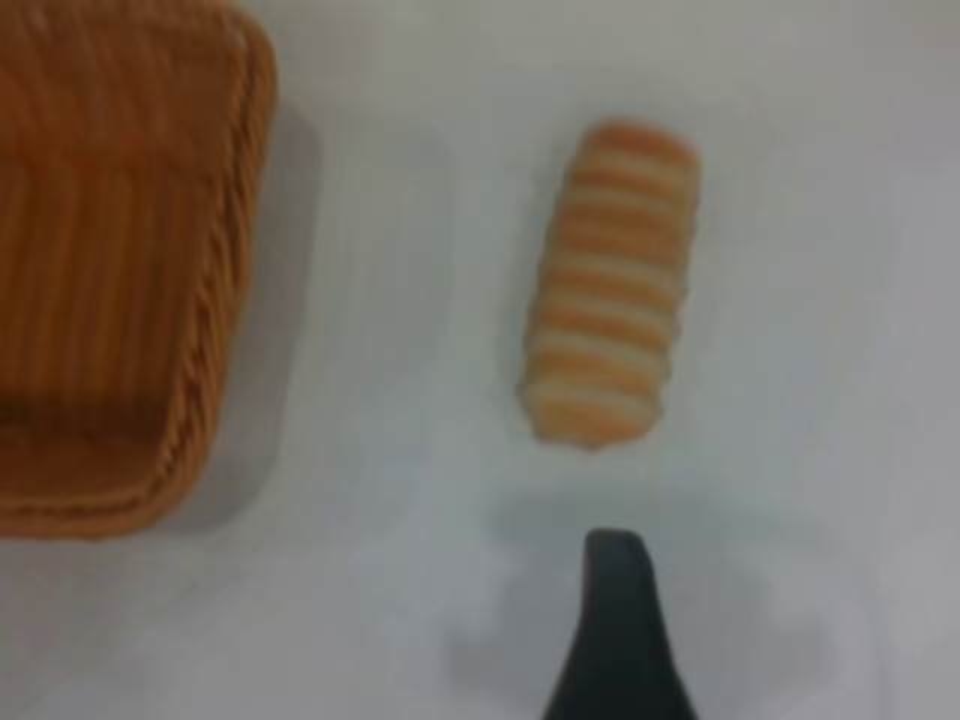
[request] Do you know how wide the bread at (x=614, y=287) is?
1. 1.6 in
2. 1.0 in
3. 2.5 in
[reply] 3.
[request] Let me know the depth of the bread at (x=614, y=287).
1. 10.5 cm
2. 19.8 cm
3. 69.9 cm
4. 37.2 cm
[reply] 4.
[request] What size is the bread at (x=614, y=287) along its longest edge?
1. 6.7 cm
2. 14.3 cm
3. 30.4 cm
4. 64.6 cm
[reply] 2.
